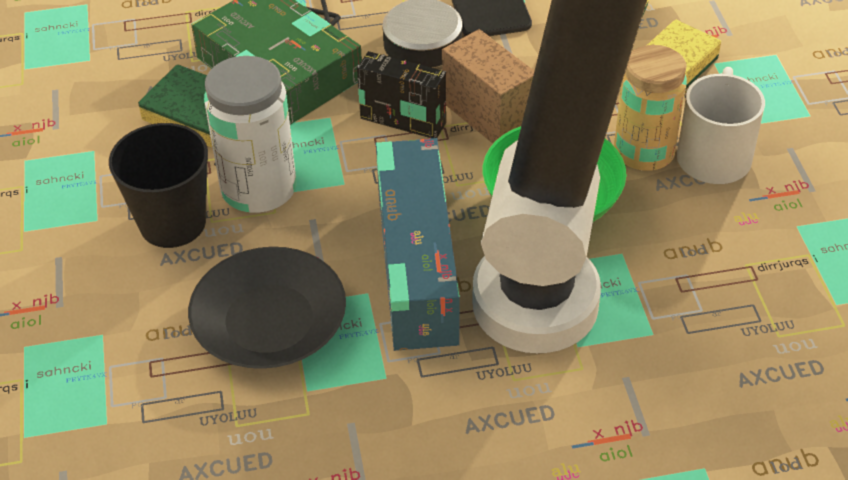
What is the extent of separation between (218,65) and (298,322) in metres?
0.248

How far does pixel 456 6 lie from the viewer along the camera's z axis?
1.551m

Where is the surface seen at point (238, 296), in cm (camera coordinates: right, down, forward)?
(-17.0, 5.2, 127.9)

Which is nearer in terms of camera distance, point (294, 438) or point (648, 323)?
point (294, 438)

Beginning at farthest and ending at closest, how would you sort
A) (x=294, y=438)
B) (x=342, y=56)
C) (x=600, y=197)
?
(x=342, y=56)
(x=600, y=197)
(x=294, y=438)

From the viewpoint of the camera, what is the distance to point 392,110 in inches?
55.65

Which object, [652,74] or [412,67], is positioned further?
[412,67]

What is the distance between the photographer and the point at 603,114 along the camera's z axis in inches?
41.56

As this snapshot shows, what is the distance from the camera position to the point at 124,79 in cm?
149.0

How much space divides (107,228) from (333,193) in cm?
22.0

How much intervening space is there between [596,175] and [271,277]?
318 millimetres

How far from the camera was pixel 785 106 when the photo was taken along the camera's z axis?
1445 millimetres

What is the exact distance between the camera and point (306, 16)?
1480mm

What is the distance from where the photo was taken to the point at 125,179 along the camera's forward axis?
1.309m

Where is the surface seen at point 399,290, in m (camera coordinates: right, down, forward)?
(-0.021, 0.043, 1.197)

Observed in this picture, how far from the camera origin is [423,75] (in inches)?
54.29

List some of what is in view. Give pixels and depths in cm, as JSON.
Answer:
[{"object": "plate", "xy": [267, 307], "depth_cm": 127.0}]

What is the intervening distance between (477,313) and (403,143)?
0.605 ft
